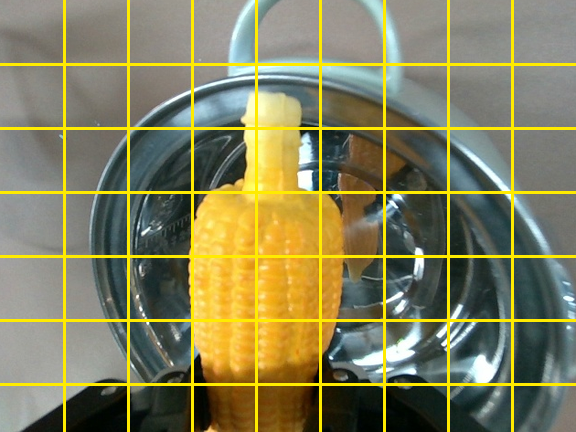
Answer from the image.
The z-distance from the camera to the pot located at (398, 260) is 0.26 metres.
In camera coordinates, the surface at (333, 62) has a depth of 0.25 metres.
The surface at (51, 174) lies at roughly 0.38 metres from the camera.
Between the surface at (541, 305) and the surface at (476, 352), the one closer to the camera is the surface at (541, 305).
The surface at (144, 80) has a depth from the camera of 0.31 metres.
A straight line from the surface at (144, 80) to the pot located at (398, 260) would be 0.26 metres long.
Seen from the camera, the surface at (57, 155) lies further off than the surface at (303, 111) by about 0.23 metres.
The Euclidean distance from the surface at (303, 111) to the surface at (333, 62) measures 0.14 metres.
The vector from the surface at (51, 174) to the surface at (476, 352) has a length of 0.43 metres.
